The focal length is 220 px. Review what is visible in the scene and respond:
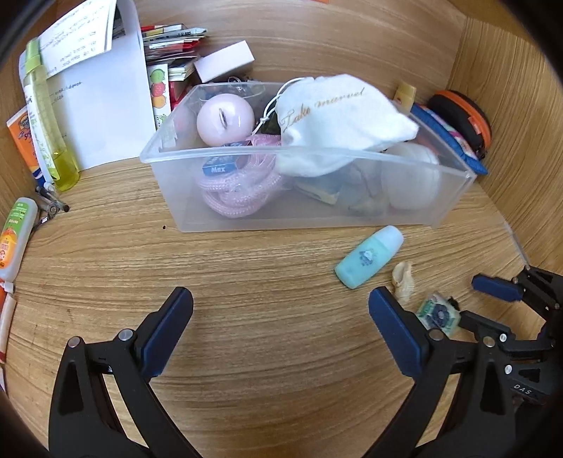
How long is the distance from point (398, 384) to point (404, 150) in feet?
0.61

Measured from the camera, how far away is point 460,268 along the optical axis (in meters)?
0.16

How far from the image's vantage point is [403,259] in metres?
0.16

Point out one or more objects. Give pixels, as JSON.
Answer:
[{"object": "wooden side wall", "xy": [510, 105]}]

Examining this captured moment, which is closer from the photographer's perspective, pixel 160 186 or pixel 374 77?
pixel 160 186

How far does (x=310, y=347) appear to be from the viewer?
0.380 feet

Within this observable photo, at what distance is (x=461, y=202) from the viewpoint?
239mm

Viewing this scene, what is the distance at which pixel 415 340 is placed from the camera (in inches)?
2.41

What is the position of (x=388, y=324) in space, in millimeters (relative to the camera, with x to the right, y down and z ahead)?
(49, 44, 83)

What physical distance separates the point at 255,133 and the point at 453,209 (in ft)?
0.88

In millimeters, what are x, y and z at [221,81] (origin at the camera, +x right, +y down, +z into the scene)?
(-79, -191, 229)

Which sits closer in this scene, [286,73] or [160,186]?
[160,186]

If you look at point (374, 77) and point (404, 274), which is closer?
point (404, 274)

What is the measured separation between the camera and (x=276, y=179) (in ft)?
0.42

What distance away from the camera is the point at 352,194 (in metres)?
0.15

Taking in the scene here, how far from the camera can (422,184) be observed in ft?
0.46

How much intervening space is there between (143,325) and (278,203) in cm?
11.1

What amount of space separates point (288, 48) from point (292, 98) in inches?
8.40
